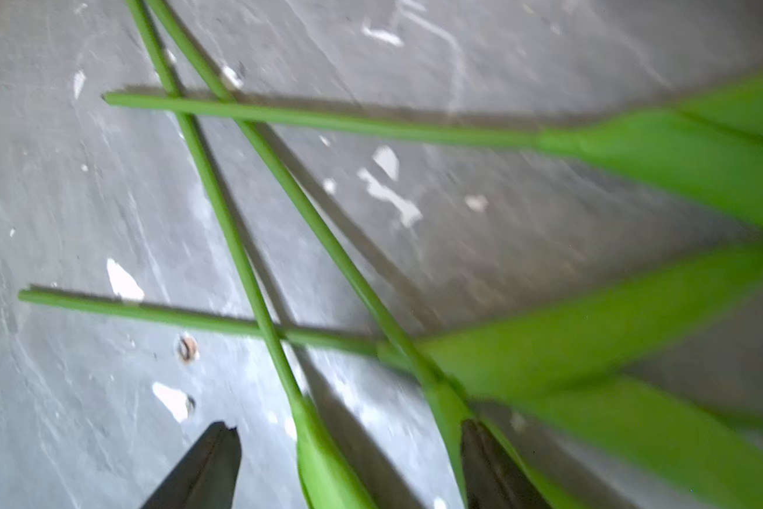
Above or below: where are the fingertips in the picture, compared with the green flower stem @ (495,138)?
below
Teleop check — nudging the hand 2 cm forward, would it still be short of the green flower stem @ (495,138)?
yes
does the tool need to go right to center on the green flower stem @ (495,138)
yes
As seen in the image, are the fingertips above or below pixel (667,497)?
above
